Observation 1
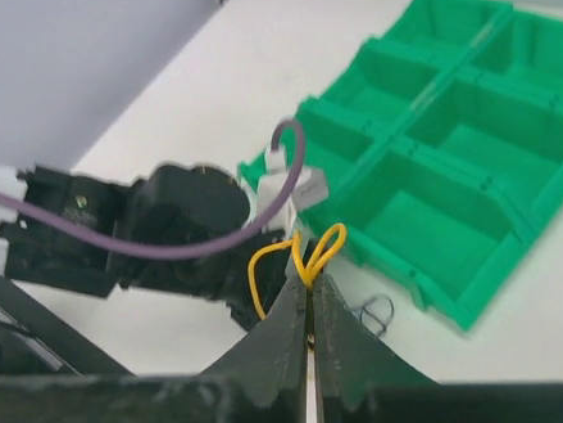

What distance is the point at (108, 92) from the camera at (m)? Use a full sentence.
The z-distance from the camera to the point at (108, 92) is 0.950 meters.
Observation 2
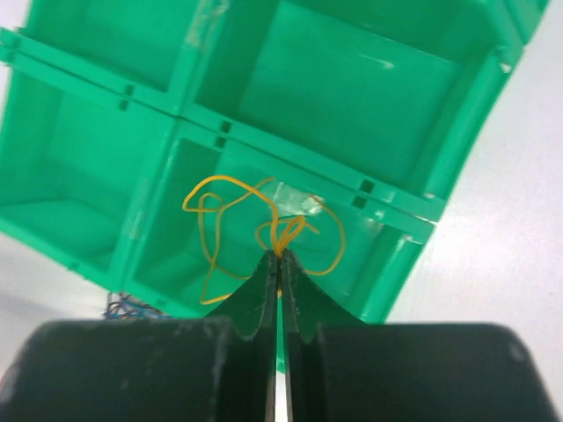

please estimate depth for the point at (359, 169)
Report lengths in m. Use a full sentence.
The point at (359, 169) sits 0.261 meters from the camera.
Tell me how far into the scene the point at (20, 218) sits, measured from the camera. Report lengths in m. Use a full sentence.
The point at (20, 218) has a depth from the camera of 0.243 meters.
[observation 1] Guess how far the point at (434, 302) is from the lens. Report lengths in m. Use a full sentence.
The camera sees the point at (434, 302) at a depth of 0.478 meters.
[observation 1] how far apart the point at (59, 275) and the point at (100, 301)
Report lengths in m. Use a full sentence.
In the real scene, the point at (59, 275) and the point at (100, 301) are separated by 0.311 meters, point to point.
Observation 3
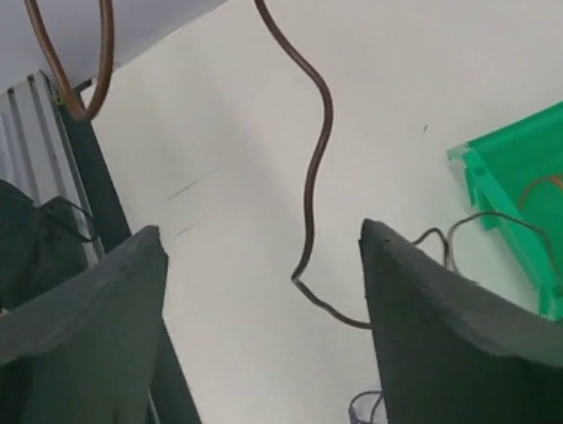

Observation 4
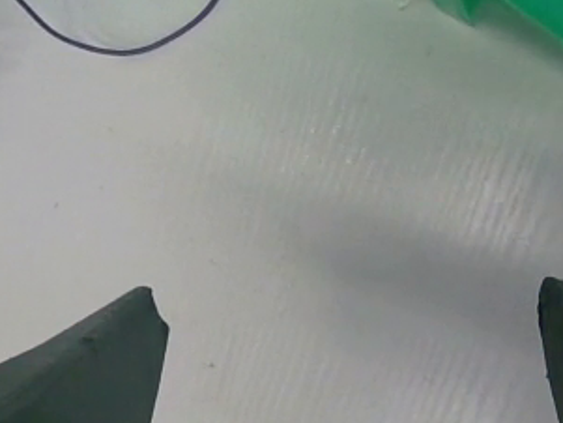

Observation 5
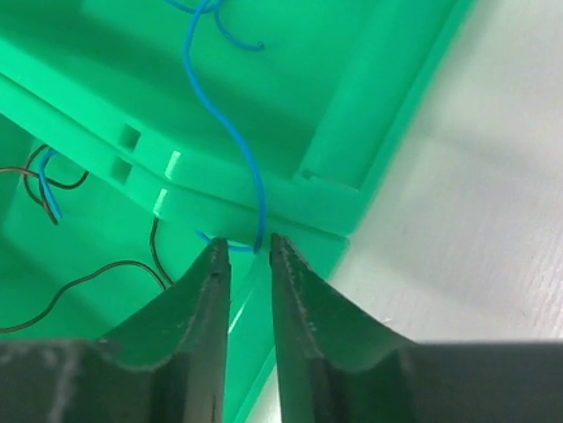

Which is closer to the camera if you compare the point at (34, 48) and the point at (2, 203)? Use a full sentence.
Of the point at (34, 48) and the point at (2, 203), the camera is closer to the point at (34, 48).
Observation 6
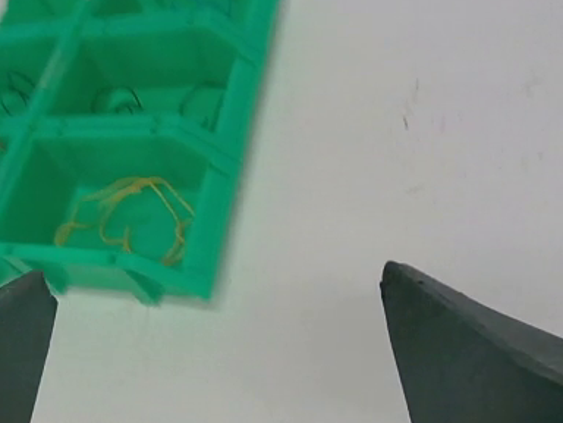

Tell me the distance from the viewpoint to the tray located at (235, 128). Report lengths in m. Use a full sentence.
The distance from the camera to the tray located at (235, 128) is 0.471 meters.
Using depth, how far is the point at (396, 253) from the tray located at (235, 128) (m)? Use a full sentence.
Between the point at (396, 253) and the tray located at (235, 128), the distance is 0.162 meters.
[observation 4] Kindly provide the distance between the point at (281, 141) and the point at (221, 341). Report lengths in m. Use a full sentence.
The vector from the point at (281, 141) to the point at (221, 341) has a length of 0.072 meters.
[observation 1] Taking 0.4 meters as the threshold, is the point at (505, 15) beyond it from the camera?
yes
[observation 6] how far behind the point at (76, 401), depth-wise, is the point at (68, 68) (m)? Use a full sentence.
Behind the point at (76, 401), at a greater camera distance, sits the point at (68, 68), by 0.095 meters.
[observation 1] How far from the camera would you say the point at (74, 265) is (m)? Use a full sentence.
In camera coordinates, the point at (74, 265) has a depth of 0.358 meters.
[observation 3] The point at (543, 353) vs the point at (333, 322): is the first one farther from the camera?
no
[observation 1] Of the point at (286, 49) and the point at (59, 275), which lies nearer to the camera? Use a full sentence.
Between the point at (286, 49) and the point at (59, 275), the one more in the foreground is the point at (59, 275).
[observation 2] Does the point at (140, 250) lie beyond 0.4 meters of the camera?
no
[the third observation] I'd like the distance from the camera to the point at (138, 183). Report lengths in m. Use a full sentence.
In camera coordinates, the point at (138, 183) has a depth of 0.555 meters.
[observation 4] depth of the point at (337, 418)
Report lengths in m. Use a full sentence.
Relative to the camera, the point at (337, 418) sits at a depth of 0.241 meters.
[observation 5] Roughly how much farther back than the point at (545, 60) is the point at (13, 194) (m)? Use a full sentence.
The depth of the point at (13, 194) minus the depth of the point at (545, 60) comes out to 0.095 meters.
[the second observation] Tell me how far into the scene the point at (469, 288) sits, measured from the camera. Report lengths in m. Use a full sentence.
The point at (469, 288) lies at roughly 0.260 meters from the camera.
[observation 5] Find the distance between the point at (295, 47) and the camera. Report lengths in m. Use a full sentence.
The point at (295, 47) is at a depth of 0.196 meters.
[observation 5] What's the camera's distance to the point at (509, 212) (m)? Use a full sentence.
The point at (509, 212) sits 0.173 meters from the camera.
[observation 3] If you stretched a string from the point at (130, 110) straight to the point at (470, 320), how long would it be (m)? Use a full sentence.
The distance from the point at (130, 110) to the point at (470, 320) is 0.571 meters.
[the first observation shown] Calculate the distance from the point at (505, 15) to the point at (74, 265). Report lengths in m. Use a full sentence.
The 3D distance between the point at (505, 15) and the point at (74, 265) comes to 0.545 meters.
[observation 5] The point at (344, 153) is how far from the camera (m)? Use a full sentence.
The point at (344, 153) is at a depth of 0.155 meters.
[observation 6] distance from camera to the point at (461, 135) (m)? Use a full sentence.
In camera coordinates, the point at (461, 135) has a depth of 0.475 meters.
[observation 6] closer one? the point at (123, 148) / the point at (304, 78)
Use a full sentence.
Comparing the point at (123, 148) with the point at (304, 78), the nearer to the camera is the point at (123, 148).
